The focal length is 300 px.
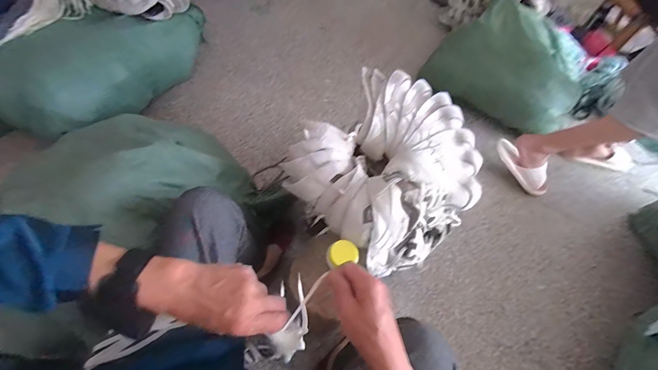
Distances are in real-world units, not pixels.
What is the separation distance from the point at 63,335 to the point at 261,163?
73.0cm

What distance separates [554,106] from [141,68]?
5.261ft

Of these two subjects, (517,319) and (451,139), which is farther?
(517,319)

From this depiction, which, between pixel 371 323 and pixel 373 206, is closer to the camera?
pixel 371 323

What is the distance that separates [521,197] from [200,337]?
1201 millimetres

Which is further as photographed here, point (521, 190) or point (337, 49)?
point (337, 49)

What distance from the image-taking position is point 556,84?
3.699 ft

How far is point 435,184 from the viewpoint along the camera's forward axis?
0.652m

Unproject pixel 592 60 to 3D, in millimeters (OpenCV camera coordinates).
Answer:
(1323, -624, 1485)

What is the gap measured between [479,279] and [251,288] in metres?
0.914

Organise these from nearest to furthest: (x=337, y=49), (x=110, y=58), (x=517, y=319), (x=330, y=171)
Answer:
(x=330, y=171), (x=517, y=319), (x=110, y=58), (x=337, y=49)

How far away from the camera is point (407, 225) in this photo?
0.600m

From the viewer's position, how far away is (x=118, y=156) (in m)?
0.670

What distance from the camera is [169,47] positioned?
115.3 centimetres

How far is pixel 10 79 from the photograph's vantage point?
108.1cm

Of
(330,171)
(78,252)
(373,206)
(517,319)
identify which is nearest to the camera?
(78,252)

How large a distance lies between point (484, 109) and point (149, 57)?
4.485 feet

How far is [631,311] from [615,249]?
0.225 m

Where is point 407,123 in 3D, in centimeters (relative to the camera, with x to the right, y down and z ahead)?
(19.0, -14.9, 71.4)

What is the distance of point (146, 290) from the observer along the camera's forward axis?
310mm

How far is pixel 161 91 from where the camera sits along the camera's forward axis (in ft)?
4.119

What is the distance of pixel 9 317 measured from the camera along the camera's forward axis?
552 mm

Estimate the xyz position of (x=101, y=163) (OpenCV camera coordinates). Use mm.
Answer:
(-513, -50, 668)
